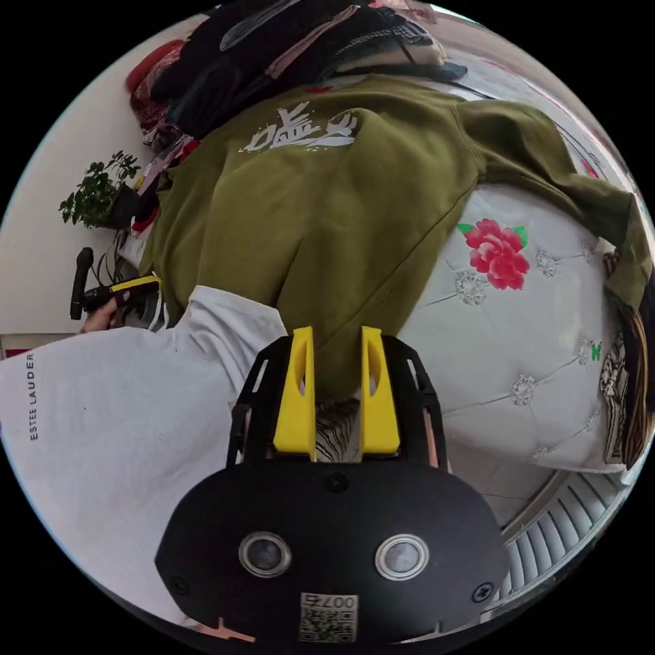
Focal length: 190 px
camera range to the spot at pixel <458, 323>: 18.0 centimetres.
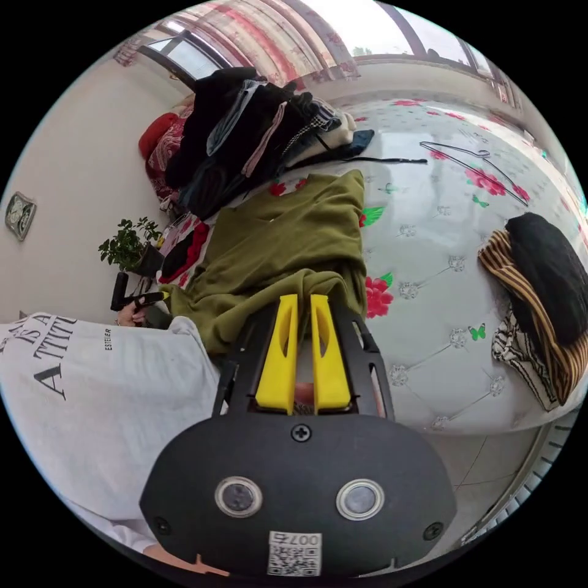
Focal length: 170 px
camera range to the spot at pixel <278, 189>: 68.5 centimetres.
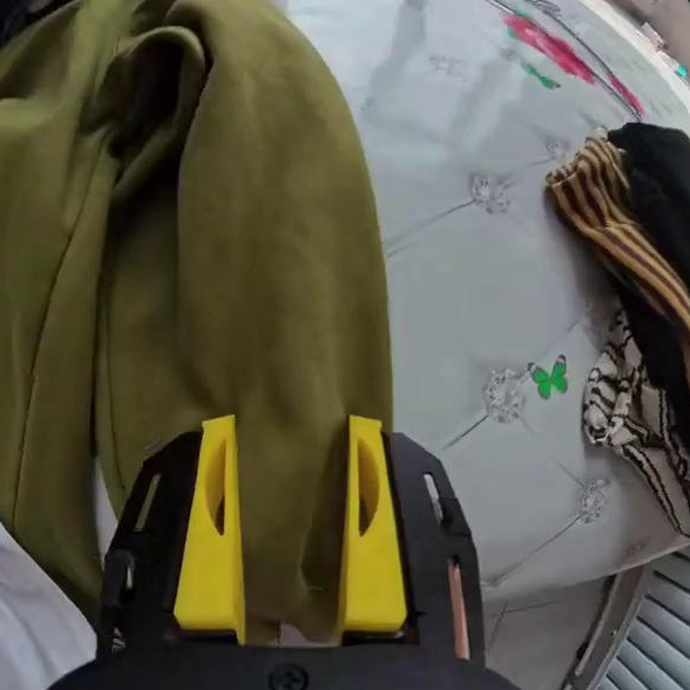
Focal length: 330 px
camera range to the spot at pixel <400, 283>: 22.5 centimetres.
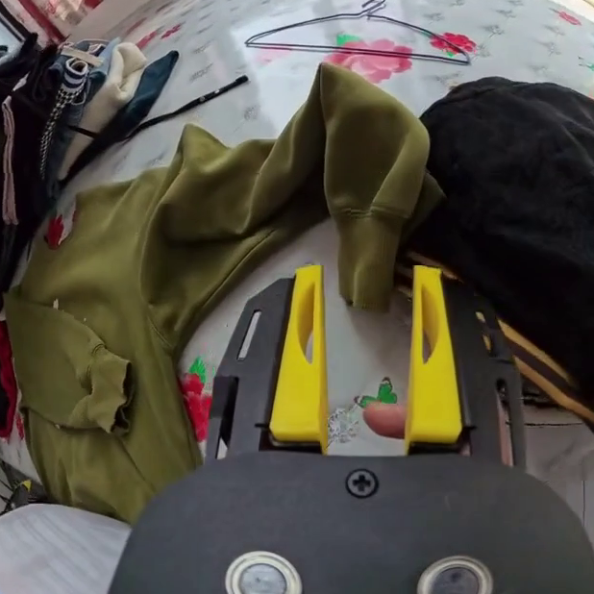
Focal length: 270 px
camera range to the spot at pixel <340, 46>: 36.5 centimetres.
